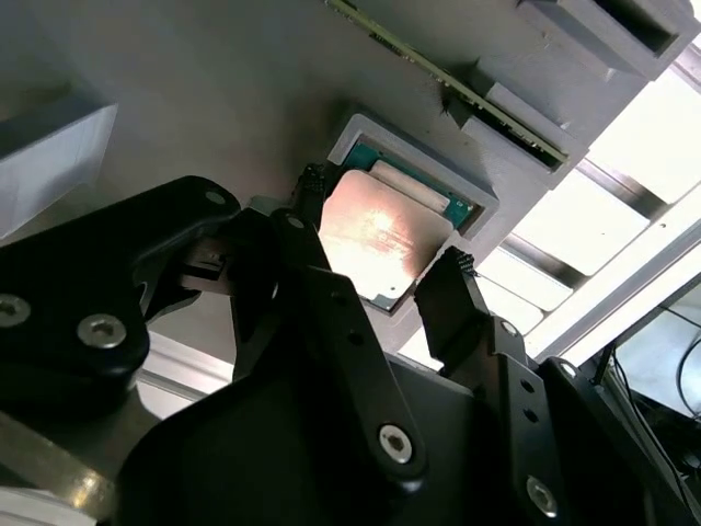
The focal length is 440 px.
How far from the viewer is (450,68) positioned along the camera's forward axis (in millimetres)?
132

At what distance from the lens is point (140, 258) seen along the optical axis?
0.259 feet

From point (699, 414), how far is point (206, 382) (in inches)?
64.21

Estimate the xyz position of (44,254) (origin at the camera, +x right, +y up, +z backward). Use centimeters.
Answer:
(-5.0, 0.1, -7.0)

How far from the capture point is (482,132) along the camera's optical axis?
0.120m

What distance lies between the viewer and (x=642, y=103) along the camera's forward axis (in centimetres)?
14.2

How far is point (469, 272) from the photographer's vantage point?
0.139m

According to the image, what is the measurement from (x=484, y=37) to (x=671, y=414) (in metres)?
1.760

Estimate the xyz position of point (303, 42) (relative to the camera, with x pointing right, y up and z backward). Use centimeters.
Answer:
(-1.3, 6.6, -13.0)

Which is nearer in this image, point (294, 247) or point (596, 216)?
point (294, 247)

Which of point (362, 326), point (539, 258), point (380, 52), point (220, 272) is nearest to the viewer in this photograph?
point (362, 326)

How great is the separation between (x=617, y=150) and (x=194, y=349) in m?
0.198

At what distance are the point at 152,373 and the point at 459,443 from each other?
194 millimetres

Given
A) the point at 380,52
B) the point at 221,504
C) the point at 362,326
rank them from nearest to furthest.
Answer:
the point at 221,504 < the point at 362,326 < the point at 380,52

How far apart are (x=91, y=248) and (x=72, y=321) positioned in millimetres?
18

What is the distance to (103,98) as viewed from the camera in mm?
141

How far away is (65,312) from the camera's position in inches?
2.47

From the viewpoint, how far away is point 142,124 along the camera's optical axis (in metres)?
0.145

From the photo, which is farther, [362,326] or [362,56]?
[362,56]

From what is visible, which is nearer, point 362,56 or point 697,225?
point 362,56

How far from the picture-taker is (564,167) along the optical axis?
0.403 ft

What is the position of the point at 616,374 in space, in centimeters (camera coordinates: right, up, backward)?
(64.8, -27.4, -104.2)

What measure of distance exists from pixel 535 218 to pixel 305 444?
136mm
